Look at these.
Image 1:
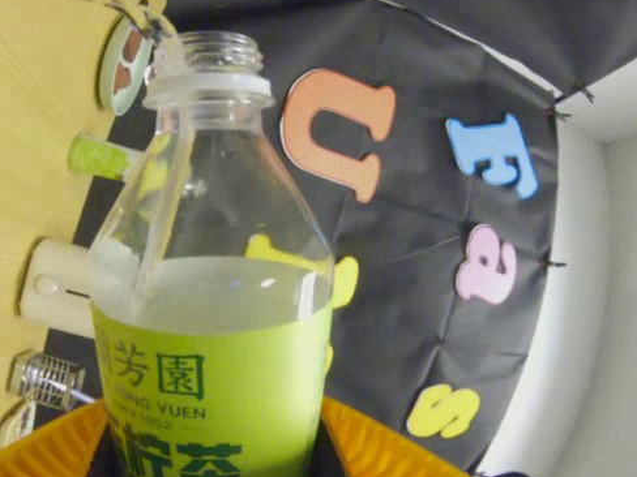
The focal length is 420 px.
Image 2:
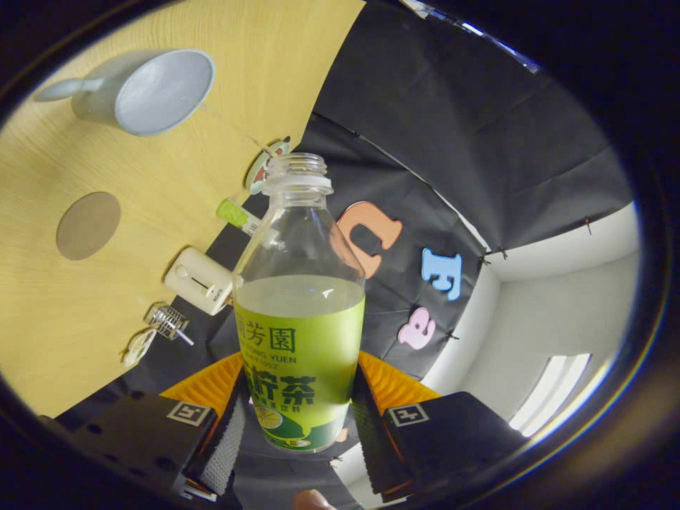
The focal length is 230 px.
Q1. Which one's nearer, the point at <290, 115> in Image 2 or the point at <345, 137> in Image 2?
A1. The point at <290, 115> in Image 2.

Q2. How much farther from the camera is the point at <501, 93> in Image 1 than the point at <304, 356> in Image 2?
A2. 115.6 centimetres.

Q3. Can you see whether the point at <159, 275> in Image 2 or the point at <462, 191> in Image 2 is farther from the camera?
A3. The point at <462, 191> in Image 2.

